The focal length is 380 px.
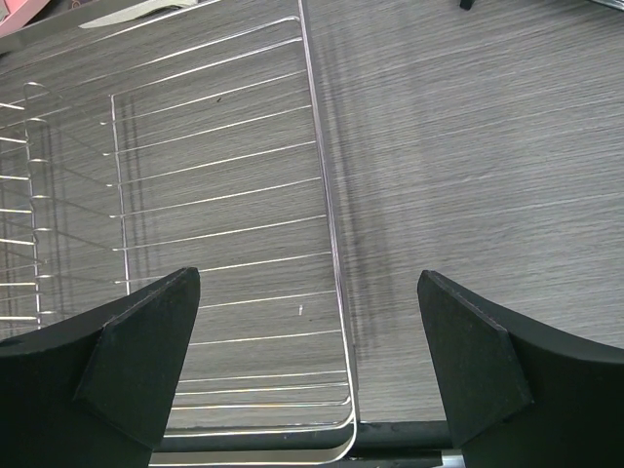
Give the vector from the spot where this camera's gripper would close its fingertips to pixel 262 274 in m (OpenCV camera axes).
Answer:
(-0.042, 0.018, 0.187)

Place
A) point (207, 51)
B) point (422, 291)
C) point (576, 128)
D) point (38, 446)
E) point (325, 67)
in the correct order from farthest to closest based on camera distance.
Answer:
point (207, 51) > point (325, 67) > point (576, 128) > point (422, 291) > point (38, 446)

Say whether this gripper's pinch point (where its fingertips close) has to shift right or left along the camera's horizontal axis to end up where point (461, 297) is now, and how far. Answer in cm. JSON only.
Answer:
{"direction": "right", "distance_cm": 4.6}

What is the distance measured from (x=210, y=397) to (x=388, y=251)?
20.8 centimetres

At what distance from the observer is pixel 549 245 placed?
279 mm

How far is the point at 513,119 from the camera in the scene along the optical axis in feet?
0.95

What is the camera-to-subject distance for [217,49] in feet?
1.18

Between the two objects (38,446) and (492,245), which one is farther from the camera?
(492,245)

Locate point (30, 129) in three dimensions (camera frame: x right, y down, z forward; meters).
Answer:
(-0.309, -0.114, 0.413)

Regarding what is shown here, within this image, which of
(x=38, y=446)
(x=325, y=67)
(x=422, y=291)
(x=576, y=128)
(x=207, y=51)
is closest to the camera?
(x=38, y=446)

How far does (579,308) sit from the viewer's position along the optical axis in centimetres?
27.3

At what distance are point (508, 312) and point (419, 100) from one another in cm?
24.8

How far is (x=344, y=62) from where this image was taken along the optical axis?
0.33m

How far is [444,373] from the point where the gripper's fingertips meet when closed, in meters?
0.06

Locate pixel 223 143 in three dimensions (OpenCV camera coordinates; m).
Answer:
(-0.083, -0.083, 0.352)

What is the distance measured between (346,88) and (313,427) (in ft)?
0.95

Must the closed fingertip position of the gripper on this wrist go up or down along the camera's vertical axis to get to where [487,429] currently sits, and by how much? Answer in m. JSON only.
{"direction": "down", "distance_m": 0.029}

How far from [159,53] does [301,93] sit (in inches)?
6.22

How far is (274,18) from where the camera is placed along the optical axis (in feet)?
1.14

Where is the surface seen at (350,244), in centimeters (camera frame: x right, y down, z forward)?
(3.1, 0.9, 31.8)

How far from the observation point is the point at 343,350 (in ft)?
1.03

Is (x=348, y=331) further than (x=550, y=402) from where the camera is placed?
Yes

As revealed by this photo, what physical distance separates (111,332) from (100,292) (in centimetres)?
34.1

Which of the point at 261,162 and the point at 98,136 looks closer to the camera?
the point at 261,162

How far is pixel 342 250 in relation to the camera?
31.9 centimetres

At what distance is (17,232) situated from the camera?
411 millimetres

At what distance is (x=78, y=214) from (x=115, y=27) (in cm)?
19.6
